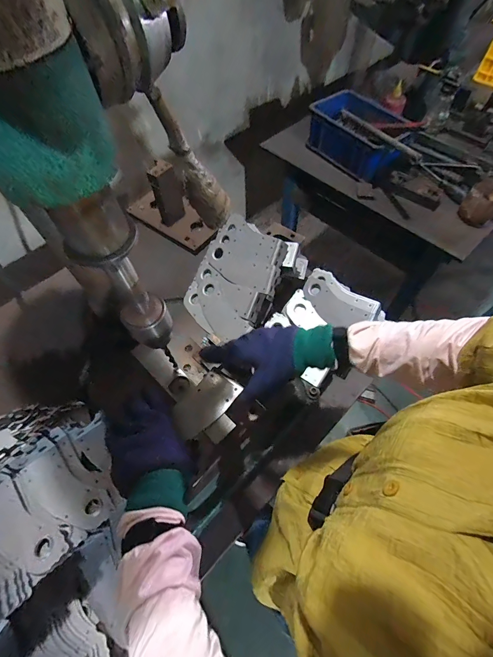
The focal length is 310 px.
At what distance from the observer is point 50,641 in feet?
1.409

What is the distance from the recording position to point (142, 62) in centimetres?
20.9

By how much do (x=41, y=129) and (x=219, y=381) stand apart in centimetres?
38.5

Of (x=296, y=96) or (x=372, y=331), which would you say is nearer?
(x=372, y=331)

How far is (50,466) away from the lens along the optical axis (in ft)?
1.712

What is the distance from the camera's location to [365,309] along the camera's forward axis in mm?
647

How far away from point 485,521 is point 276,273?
0.537m

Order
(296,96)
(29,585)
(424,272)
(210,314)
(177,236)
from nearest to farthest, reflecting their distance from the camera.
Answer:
(29,585) → (210,314) → (177,236) → (296,96) → (424,272)

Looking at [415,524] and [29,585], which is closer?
[415,524]

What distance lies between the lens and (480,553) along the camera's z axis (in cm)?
17.3

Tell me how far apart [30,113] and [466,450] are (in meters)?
0.331

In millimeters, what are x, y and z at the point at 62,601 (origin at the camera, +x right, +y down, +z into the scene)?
(-286, 424, 485)

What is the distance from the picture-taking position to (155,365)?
0.518 m

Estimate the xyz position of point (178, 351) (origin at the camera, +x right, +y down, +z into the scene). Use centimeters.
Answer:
(-14.0, 4.8, 64.5)

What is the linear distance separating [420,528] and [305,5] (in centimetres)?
184.3

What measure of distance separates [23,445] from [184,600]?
0.394 m

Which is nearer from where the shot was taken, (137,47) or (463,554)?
(463,554)

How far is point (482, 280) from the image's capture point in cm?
167.8

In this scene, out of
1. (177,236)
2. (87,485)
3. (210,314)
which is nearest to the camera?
(87,485)

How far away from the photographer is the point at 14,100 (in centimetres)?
14.5

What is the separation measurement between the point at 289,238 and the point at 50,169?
0.719m

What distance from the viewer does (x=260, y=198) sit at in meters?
1.757

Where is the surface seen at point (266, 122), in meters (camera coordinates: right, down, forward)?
(0.106, -1.089, 1.650)
